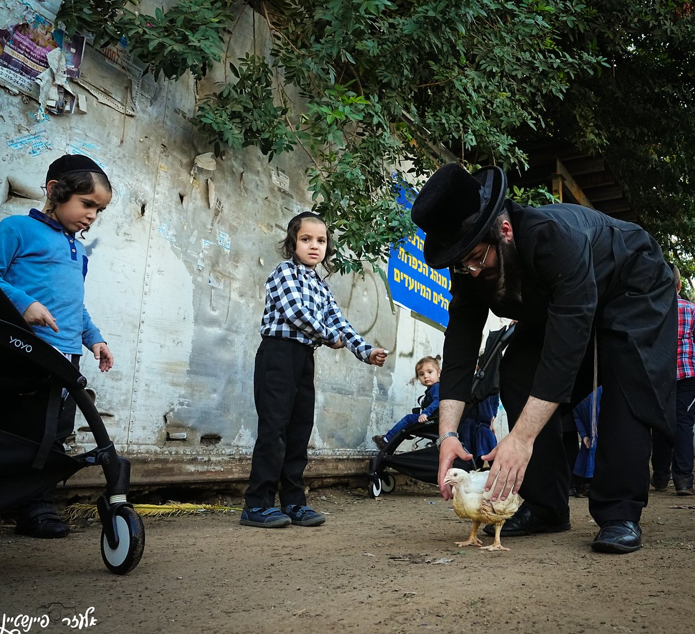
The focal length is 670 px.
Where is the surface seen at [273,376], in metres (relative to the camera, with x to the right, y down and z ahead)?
(-0.40, 0.32, 3.59)

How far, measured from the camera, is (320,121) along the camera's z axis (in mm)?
4478

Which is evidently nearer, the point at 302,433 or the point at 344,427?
the point at 302,433

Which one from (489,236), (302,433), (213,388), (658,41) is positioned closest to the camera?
(489,236)

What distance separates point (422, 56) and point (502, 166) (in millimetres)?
1714

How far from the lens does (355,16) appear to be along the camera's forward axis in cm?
419

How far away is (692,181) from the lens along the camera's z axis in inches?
451

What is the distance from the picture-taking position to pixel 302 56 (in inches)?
194

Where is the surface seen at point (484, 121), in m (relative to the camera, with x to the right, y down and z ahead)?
(1.22, -1.73, 5.91)

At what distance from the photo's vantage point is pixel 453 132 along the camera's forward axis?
5759mm

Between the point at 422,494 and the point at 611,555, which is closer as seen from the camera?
the point at 611,555

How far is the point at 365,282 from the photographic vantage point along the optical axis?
6.31 metres

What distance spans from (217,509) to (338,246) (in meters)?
1.96

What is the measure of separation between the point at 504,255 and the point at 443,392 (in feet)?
2.26

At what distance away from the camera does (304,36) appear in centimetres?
504

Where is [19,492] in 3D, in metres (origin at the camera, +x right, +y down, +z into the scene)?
(-0.99, 0.53, 2.02)

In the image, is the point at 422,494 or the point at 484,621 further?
the point at 422,494

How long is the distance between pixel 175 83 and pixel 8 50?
1.17 m

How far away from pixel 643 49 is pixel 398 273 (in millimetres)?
5086

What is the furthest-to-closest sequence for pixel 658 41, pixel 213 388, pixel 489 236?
1. pixel 658 41
2. pixel 213 388
3. pixel 489 236

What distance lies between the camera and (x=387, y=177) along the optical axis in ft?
20.8

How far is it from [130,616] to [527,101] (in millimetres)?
5799

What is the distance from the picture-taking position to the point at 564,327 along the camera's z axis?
2.41 m
